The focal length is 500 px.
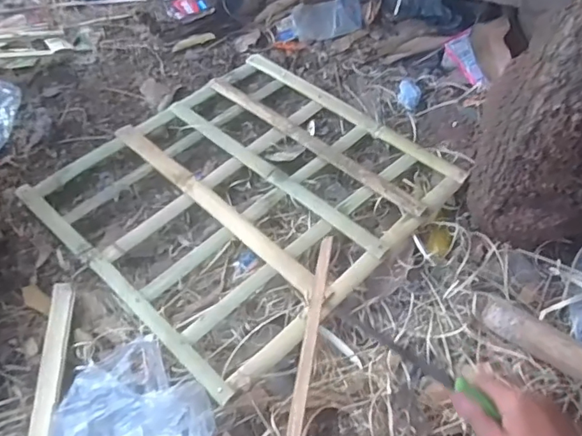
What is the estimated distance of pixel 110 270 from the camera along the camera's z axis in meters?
0.74

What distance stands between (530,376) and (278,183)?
453 mm

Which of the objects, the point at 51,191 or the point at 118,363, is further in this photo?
the point at 51,191

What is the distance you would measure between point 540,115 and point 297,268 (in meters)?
0.37

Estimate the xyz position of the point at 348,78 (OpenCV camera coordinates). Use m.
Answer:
(0.114, -0.279, 0.995)

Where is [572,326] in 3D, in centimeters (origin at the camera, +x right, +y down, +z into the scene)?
(38.8, 15.0, 67.2)

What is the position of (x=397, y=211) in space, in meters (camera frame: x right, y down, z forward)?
(0.169, -0.010, 0.782)

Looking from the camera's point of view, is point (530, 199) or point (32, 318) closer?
point (530, 199)

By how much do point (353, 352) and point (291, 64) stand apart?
0.61m

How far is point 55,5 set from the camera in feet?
3.94

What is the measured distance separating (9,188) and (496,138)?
784 mm

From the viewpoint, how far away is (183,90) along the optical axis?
1026 millimetres

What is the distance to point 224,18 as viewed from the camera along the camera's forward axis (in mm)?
1094

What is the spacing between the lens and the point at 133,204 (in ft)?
2.79

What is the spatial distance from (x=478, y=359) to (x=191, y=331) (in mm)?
383

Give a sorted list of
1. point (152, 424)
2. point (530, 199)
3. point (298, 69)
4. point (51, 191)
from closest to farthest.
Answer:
point (152, 424) → point (530, 199) → point (51, 191) → point (298, 69)

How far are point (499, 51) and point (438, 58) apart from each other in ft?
0.38

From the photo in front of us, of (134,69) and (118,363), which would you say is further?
(134,69)

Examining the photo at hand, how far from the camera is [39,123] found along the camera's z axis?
3.144 feet

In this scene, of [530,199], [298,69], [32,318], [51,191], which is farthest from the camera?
[298,69]

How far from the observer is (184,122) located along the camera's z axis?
92.2 centimetres

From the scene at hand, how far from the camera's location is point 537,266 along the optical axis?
0.71 m

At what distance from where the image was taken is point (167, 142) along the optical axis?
37.07 inches
